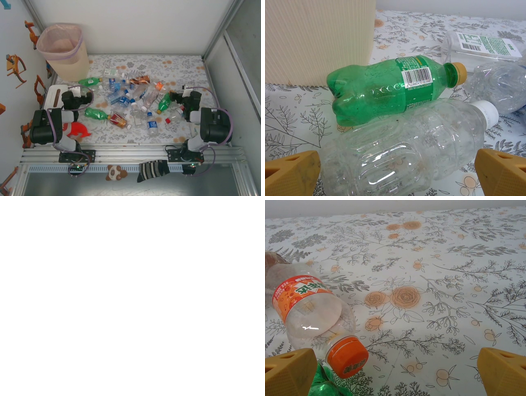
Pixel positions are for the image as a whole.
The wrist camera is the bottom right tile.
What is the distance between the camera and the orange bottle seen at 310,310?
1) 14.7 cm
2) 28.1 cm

1

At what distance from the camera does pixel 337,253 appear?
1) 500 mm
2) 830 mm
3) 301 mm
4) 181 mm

3

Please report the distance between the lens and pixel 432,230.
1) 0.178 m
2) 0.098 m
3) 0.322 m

3

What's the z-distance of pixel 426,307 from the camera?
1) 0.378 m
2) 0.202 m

2

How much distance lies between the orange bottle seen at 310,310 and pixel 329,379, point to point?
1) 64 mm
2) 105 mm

1

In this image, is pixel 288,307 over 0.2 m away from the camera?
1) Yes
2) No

2

